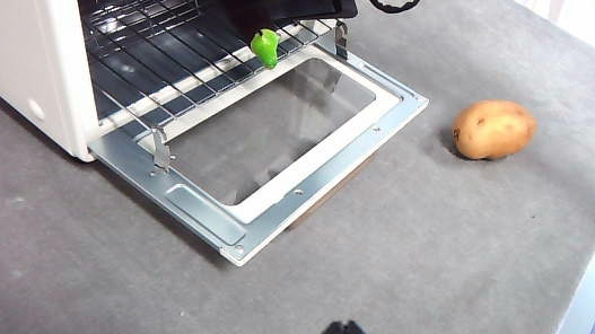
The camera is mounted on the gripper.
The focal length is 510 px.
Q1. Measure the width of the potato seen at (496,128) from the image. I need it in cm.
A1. It's about 6.1 centimetres across.

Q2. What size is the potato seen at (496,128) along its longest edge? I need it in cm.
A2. Roughly 8.9 centimetres.

